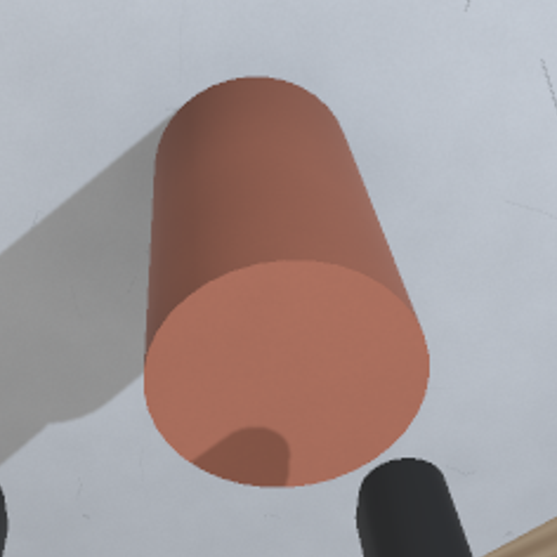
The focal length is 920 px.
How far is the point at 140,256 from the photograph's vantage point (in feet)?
0.725

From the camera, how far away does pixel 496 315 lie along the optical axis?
24.0 cm

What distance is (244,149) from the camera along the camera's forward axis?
0.550ft

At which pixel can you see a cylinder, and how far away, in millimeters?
(272, 293), 136 millimeters

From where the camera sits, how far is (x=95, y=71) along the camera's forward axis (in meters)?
0.196

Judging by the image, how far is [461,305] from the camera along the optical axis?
0.237 metres

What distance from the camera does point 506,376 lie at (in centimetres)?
25.1
